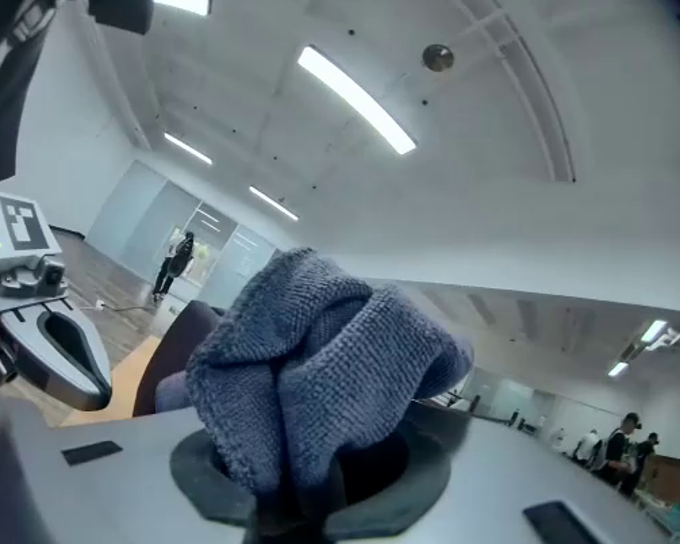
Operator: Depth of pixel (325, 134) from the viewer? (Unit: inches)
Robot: 117.8 inches, roughly.
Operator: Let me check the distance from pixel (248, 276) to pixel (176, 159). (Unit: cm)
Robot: That's roughly 365.4 centimeters.
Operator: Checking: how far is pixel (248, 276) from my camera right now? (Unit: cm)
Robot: It's 501.2 centimeters away.
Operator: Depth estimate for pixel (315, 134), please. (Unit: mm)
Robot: 3055 millimeters, roughly.
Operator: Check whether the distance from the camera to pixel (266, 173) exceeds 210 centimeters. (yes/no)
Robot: yes
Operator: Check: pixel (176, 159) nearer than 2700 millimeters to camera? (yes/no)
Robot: no
